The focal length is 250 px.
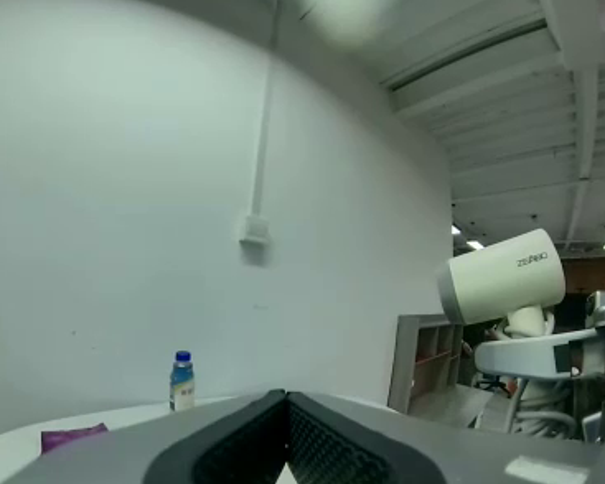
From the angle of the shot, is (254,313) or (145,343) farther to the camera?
(254,313)

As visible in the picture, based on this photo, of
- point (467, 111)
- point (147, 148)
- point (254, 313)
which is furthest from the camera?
point (467, 111)

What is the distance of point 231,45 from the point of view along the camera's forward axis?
0.926m

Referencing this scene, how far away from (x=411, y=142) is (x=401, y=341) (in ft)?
4.939

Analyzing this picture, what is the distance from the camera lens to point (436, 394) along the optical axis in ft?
5.544

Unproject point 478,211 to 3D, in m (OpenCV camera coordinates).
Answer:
(3.122, -0.604, 3.994)

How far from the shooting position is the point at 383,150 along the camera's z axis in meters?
1.557

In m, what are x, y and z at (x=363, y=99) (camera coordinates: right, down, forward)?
(0.395, -0.917, 1.502)

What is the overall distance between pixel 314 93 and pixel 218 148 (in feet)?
2.178

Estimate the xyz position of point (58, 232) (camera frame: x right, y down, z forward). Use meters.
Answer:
(-0.662, -0.046, 0.507)

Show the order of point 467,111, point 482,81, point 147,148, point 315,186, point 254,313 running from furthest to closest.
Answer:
1. point 467,111
2. point 482,81
3. point 315,186
4. point 254,313
5. point 147,148

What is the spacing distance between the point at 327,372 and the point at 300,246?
0.600m

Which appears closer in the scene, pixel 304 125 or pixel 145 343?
pixel 145 343

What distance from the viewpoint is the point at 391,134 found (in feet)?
5.496

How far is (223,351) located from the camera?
2.505ft

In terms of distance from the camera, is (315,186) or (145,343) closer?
(145,343)

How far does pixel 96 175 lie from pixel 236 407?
0.806 metres

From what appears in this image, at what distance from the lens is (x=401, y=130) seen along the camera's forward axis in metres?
1.800

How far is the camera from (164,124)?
0.728 metres

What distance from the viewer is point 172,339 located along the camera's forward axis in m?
0.667

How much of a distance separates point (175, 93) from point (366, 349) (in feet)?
4.758

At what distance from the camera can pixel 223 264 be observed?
809 millimetres

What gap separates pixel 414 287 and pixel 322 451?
1.776 m
